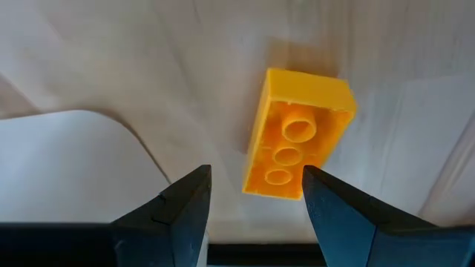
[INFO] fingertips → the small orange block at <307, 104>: 4.3 centimeters
